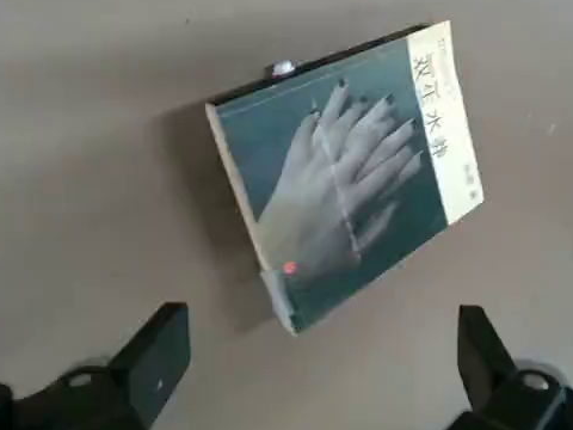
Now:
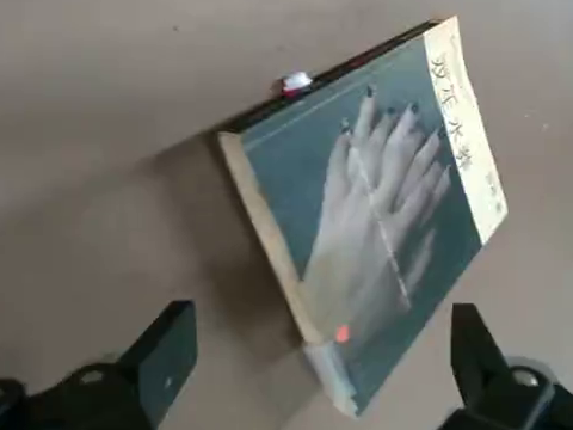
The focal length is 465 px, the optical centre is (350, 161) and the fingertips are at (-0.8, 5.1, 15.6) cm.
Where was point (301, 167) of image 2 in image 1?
[269, 136]
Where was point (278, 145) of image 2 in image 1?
[251, 117]
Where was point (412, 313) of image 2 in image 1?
[362, 265]
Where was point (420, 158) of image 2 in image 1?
[389, 141]
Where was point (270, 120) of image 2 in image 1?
[246, 97]
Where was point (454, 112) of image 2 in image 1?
[434, 106]
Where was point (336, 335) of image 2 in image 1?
[283, 267]
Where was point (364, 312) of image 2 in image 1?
[314, 255]
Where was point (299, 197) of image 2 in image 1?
[263, 159]
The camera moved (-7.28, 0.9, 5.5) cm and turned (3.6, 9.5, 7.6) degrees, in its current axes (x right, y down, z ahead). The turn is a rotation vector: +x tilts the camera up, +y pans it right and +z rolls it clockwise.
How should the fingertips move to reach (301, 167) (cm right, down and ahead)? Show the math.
In image 1: (269, 136)
Lens distortion: small
With the camera's turn undone = (269, 136) rotated by (-3.6, -9.5, -7.6) degrees = (186, 181)
Shift in x = 186 - 301 = -115 px
Pixels from centre = 186 - 350 = -164 px
Depth = (focal length · move right - pixels from centre · move ahead) / shift = (465 · (-7.28) - (-164) · 5.5) / (-115) = (-3385.2 - (-902)) / (-115) = -2483.2 / (-115) = 21.6 cm
Right of the camera = (x - centre x) · depth / focal length = (301 - 350) · 21.6 / 465 = -2.3 cm
Down from the camera = (y - centre y) · depth / focal length = (167 - 161) · 21.6 / 465 = 0.3 cm
From the fingertips = (right, down, depth) - fingertips = (-2.3, 0.3, 21.6) - (-0.8, 5.1, 15.6) = (-1.5, -4.8, 6.0) cm
Is that point where the fingertips would close? no
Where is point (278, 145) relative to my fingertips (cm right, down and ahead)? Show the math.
In image 1: (251, 117)
Lens distortion: small
With the camera's turn undone = (251, 117) rotated by (-3.6, -9.5, -7.6) degrees = (164, 164)
Shift in x = 164 - 278 = -114 px
Pixels from centre = 164 - 350 = -186 px
Depth = (focal length · move right - pixels from centre · move ahead) / shift = (465 · (-7.28) - (-186) · 5.5) / (-114) = (-3385.2 - (-1023)) / (-114) = -2362.2 / (-114) = 20.7 cm
Right of the camera = (x - centre x) · depth / focal length = (278 - 350) · 20.7 / 465 = -3.2 cm
Down from the camera = (y - centre y) · depth / focal length = (145 - 161) · 20.7 / 465 = -0.7 cm
From the fingertips = (right, down, depth) - fingertips = (-3.2, -0.7, 20.7) - (-0.8, 5.1, 15.6) = (-2.4, -5.8, 5.1) cm
Is that point where the fingertips would close? no
